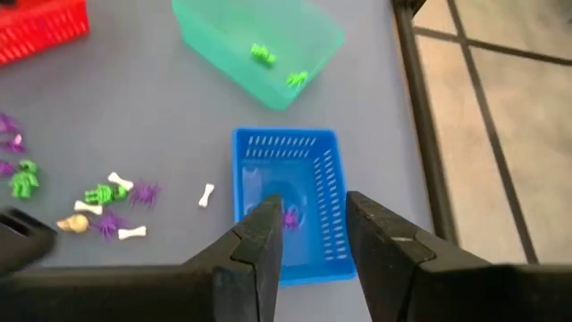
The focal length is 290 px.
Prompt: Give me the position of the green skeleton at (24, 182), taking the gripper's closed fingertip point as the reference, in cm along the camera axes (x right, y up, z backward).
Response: (-25.3, -0.3, -16.1)

